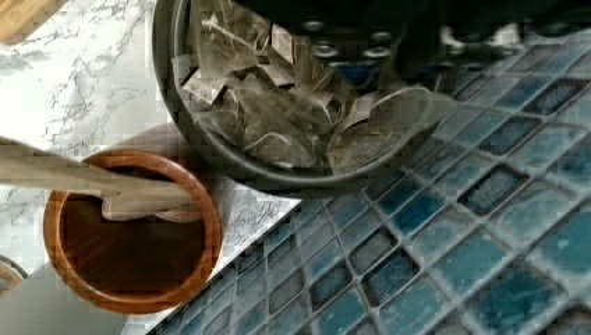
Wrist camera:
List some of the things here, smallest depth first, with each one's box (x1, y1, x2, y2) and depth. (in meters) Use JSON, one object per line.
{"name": "tea bag", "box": [191, 0, 270, 80], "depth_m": 0.201}
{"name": "dark round bowl", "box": [152, 0, 435, 198], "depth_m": 0.202}
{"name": "tea bag", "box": [294, 36, 336, 92], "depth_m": 0.214}
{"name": "tea bag", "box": [191, 91, 244, 147], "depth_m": 0.214}
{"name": "tea bag", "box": [236, 74, 318, 168], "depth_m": 0.219}
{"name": "tea bag", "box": [251, 70, 337, 135], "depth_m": 0.219}
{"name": "wooden spoon", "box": [0, 137, 194, 221], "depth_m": 0.235}
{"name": "brown wooden bowl", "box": [43, 149, 222, 314], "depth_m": 0.269}

